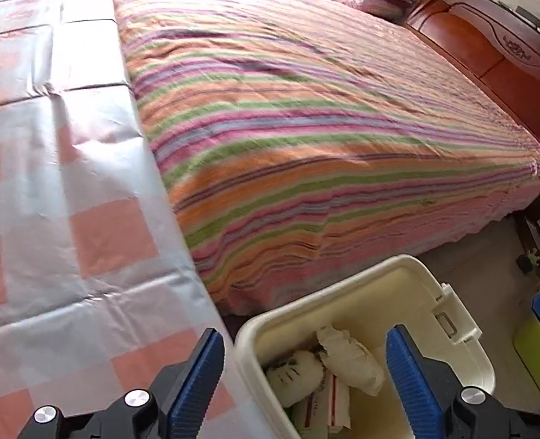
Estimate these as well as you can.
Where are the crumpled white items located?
They are inside the cream plastic container.

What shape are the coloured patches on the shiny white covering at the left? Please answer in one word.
Square

Which has more distance from the camera: the striped bed near (333,122) or the spot at pixel (210,325)?
the striped bed near (333,122)

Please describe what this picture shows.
The picture shows a cream plastic bin holding crumpled white items, beside a multicoloured striped cover and a shiny surface with a checked pattern, with dark gripper fingers at the lower edge.

